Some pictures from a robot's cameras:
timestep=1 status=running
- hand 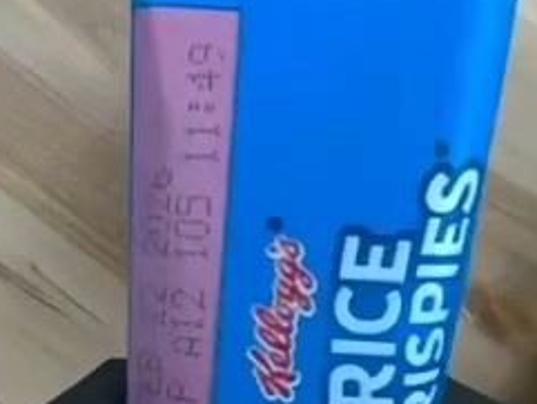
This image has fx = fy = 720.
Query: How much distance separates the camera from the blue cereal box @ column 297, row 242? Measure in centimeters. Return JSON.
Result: {"estimate_cm": 7.6}
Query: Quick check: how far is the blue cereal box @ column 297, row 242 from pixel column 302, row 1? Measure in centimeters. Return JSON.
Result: {"estimate_cm": 2.4}
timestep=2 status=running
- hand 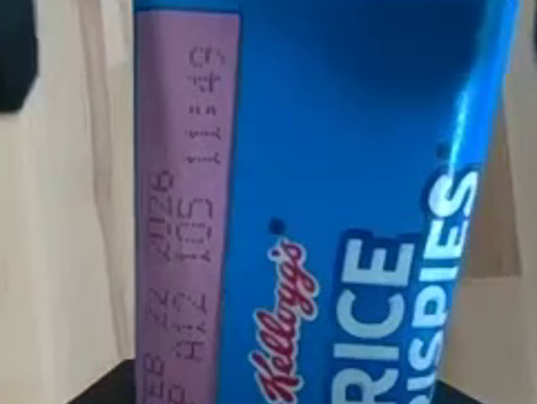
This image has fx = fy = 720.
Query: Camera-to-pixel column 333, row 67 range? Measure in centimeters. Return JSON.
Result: {"estimate_cm": 7.5}
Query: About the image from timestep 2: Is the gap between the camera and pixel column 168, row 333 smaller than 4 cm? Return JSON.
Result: {"estimate": false}
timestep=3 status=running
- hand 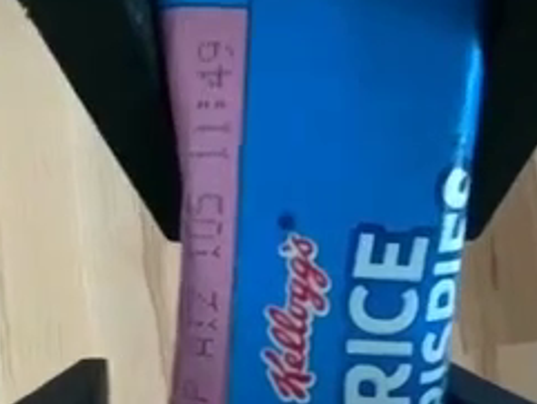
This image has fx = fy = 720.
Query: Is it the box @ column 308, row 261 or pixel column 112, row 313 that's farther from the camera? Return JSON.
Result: {"estimate": "pixel column 112, row 313"}
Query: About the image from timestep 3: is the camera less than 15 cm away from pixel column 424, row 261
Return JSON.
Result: {"estimate": true}
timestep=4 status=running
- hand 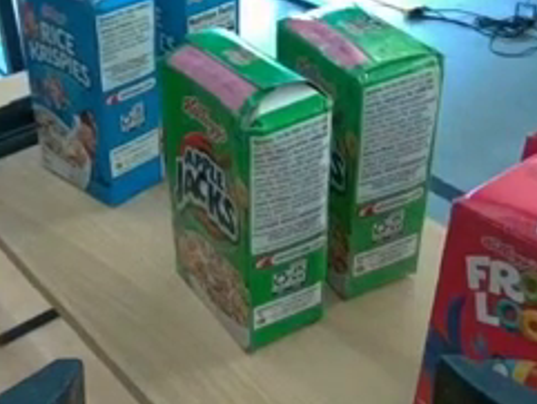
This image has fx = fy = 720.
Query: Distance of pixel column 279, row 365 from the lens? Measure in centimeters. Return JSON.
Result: {"estimate_cm": 32.7}
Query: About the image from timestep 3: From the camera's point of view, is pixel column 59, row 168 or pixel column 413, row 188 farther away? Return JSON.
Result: {"estimate": "pixel column 59, row 168"}
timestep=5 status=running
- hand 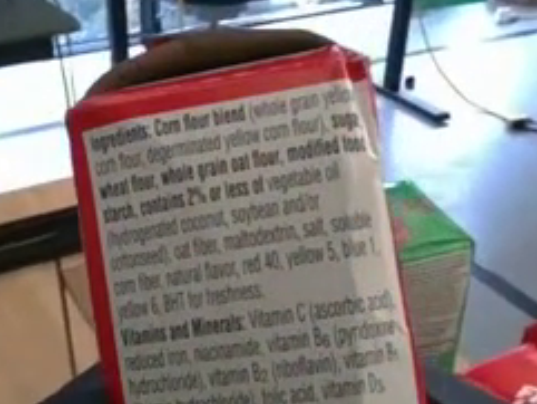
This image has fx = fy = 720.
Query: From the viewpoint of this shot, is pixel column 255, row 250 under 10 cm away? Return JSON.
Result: {"estimate": true}
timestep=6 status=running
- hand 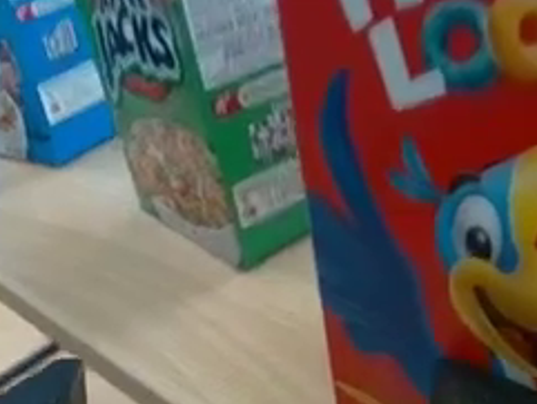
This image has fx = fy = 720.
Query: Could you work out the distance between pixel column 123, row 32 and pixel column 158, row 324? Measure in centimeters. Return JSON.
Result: {"estimate_cm": 8.8}
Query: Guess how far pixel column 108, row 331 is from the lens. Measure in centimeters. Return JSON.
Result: {"estimate_cm": 21.0}
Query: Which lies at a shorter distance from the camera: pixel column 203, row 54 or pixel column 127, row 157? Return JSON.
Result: {"estimate": "pixel column 203, row 54"}
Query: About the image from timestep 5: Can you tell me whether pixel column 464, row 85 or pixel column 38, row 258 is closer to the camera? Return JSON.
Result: {"estimate": "pixel column 38, row 258"}
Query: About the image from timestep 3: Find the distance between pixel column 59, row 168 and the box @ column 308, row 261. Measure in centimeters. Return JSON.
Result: {"estimate_cm": 31.9}
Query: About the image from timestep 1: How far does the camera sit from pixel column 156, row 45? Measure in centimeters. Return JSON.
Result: {"estimate_cm": 7.5}
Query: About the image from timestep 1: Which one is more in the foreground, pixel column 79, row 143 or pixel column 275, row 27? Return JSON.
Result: {"estimate": "pixel column 275, row 27"}
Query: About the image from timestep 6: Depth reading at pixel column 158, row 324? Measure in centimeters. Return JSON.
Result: {"estimate_cm": 20.9}
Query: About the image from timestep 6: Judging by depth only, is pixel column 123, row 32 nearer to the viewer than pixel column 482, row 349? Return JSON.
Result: {"estimate": false}
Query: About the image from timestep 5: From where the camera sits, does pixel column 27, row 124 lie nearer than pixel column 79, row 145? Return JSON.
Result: {"estimate": false}
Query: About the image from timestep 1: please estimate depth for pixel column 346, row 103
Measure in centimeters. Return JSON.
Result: {"estimate_cm": 7.5}
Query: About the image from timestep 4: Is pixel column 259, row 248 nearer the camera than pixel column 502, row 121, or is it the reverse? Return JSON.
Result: {"estimate": "pixel column 259, row 248"}
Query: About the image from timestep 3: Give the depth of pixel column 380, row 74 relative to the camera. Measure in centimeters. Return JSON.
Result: {"estimate_cm": 7.2}
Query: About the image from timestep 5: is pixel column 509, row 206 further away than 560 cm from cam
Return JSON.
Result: {"estimate": false}
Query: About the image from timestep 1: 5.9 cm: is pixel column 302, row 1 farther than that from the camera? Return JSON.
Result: {"estimate": true}
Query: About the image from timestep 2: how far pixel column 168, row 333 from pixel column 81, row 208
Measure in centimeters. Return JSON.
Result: {"estimate_cm": 27.5}
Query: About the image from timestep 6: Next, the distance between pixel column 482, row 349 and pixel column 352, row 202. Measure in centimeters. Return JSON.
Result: {"estimate_cm": 2.8}
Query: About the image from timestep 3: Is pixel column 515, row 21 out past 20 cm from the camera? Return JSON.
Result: {"estimate": false}
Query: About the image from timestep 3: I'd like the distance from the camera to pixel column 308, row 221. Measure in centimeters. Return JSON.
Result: {"estimate_cm": 7.5}
